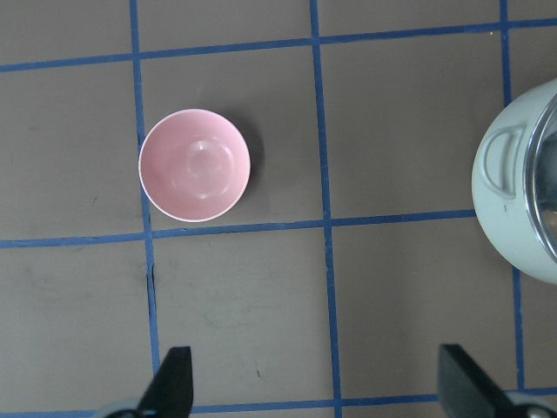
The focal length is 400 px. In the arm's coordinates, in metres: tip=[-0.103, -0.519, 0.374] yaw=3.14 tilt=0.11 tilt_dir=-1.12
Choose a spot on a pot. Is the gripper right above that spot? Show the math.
Pot: at (513, 201)
Spot straight below the gripper: (304, 252)
Gap right in the image: about 0.212 m
Gap up in the image: about 0.063 m
Image right, in the arm's axes = (cos(yaw), sin(yaw)) = (cos(3.14), sin(3.14)) = (-1.000, 0.002)
Image up, in the arm's axes = (-sin(yaw), cos(yaw)) = (-0.002, -1.000)
Move = gap right * image right + gap up * image up = 0.212 * (-1.000, 0.002) + 0.063 * (-0.002, -1.000) = (-0.212, -0.063) m
New position = tip + move = (-0.103, -0.519) + (-0.212, -0.063) = (-0.315, -0.582) m
Distance to move = sqrt((-0.212)^2 + (-0.063)^2) = 0.221 m
Lined up (within 0.02 m)? 0.221 >= 0.02, so no
